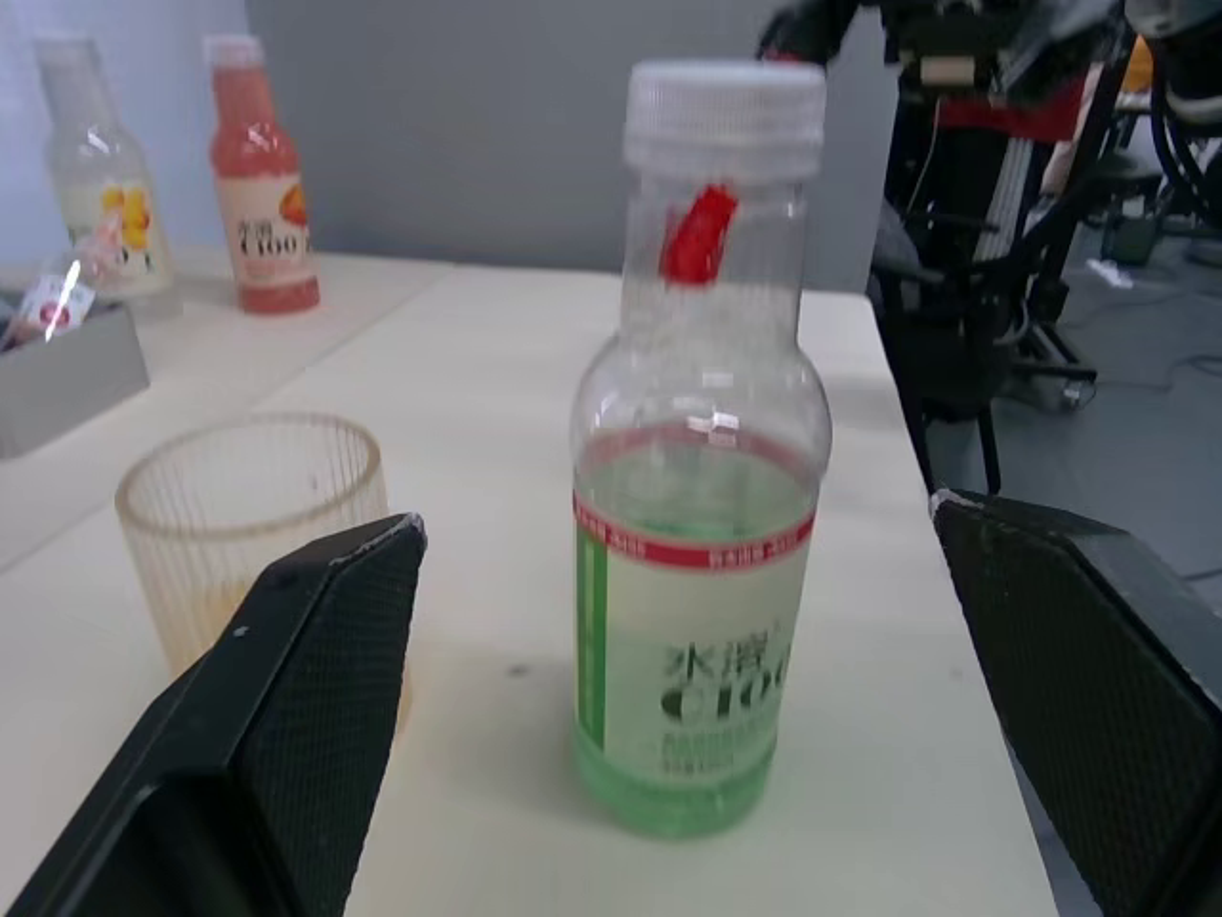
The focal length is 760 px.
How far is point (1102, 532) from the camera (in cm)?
7.6
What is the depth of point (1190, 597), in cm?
6.6
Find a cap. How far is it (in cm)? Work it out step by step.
Pixel: (707, 119)
Endpoints: (627, 122), (821, 122)
Size in the image = 821 - 627 = 194 px
Actual size ≈ 3.8 cm
Distance from the camera = focal length × actual size / size in the image = 760 × 3.8 / 194 = 14.9 cm
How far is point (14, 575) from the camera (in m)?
0.310
